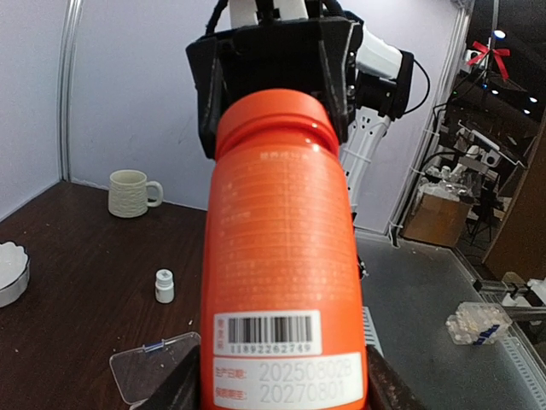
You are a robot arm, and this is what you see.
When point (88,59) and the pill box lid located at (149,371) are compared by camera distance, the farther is point (88,59).
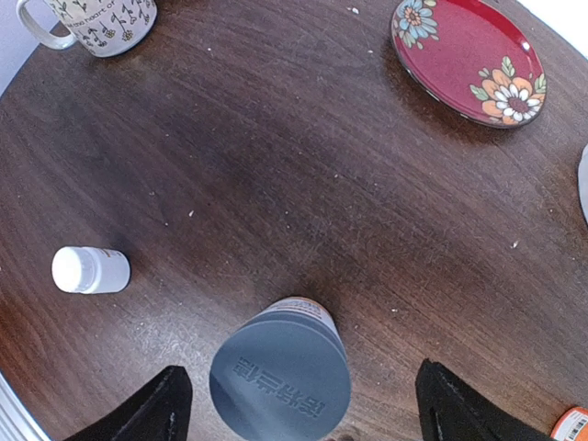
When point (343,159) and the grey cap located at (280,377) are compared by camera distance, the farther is point (343,159).
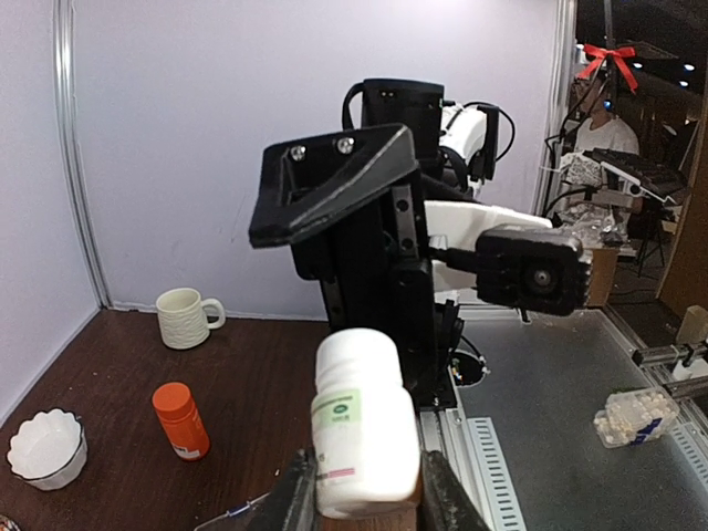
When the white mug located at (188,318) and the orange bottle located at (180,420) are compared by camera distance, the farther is the white mug.
